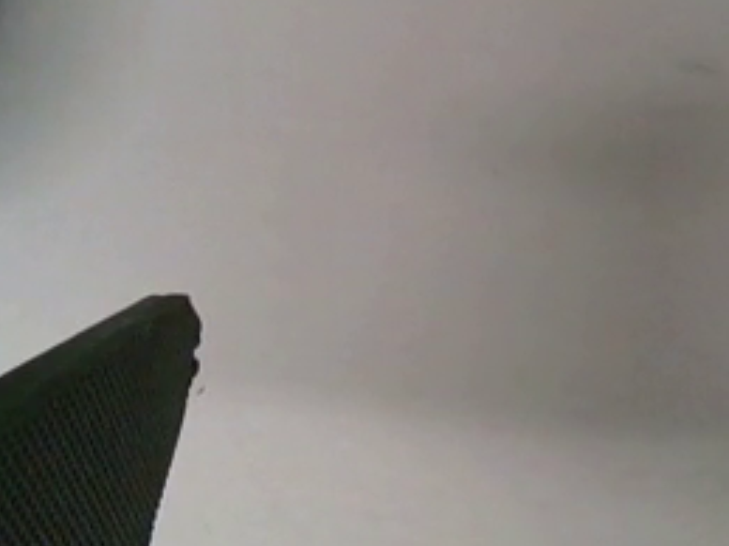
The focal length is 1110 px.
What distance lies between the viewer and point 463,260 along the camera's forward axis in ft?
0.800

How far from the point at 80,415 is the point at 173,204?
147mm

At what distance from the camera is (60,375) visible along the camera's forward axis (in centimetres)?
11.7

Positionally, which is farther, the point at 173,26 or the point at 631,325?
the point at 173,26

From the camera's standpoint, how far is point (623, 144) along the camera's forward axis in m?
0.245

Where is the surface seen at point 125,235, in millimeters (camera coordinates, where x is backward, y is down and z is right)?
(-260, -9, -54)

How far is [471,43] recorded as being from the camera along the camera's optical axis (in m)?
0.259

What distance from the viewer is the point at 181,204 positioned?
25.9cm

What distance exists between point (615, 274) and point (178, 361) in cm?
11.6

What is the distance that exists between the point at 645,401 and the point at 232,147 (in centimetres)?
11.0

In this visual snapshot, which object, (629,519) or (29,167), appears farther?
(29,167)

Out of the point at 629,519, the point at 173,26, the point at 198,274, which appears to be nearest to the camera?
the point at 629,519

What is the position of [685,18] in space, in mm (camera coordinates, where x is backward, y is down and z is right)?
(-252, -60, 76)

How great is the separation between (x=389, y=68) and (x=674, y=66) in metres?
0.067

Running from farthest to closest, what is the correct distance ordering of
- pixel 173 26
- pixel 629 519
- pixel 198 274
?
1. pixel 173 26
2. pixel 198 274
3. pixel 629 519

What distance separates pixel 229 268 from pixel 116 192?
35mm

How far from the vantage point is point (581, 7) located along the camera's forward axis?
25.7cm

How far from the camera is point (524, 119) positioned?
0.251 m

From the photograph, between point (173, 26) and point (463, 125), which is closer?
point (463, 125)

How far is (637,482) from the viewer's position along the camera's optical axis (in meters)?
0.225

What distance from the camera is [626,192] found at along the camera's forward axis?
0.242 m

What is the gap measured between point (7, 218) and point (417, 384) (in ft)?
0.346

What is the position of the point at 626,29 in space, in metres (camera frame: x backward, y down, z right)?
(-0.253, -0.058, 0.062)
